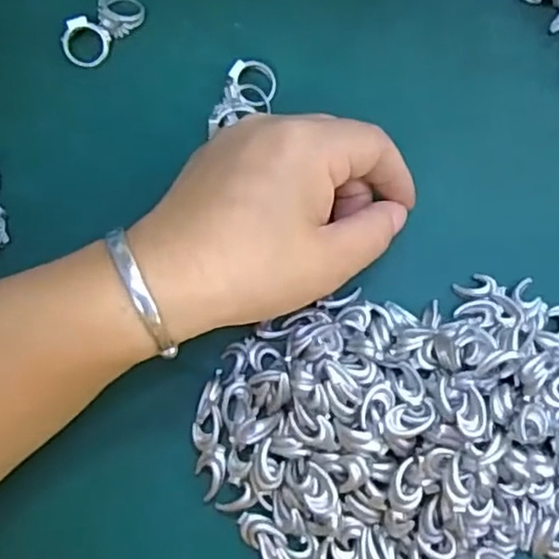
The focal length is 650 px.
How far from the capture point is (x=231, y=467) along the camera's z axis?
0.266m

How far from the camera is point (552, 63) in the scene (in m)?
0.299

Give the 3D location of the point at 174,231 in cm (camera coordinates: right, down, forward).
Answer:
(-3.6, -1.7, 22.8)

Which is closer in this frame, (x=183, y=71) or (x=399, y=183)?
(x=399, y=183)

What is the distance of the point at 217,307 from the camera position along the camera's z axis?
22.5 centimetres

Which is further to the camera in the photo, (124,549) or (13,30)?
(13,30)

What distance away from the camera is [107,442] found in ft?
0.894

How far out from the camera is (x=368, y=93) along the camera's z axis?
0.996 feet

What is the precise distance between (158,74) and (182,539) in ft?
0.669

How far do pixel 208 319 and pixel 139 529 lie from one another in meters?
0.099

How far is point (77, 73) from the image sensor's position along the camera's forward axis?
0.305 m

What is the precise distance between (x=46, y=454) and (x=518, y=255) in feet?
0.703

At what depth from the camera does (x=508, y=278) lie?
11.02 inches

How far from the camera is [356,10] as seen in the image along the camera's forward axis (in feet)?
1.023

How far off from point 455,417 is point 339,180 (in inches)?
3.92

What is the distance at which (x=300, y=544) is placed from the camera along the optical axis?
0.850 ft

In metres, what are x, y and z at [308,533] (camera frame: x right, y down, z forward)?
(0.012, 0.098, 0.259)

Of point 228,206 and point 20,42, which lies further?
point 20,42

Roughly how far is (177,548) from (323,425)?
77 mm

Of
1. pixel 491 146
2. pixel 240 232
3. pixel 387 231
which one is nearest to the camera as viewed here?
pixel 240 232

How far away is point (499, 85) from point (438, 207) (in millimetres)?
70

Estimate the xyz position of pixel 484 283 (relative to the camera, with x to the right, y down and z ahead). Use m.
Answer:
(0.089, 0.001, 0.277)

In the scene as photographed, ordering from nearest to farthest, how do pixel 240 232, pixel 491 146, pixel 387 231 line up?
1. pixel 240 232
2. pixel 387 231
3. pixel 491 146
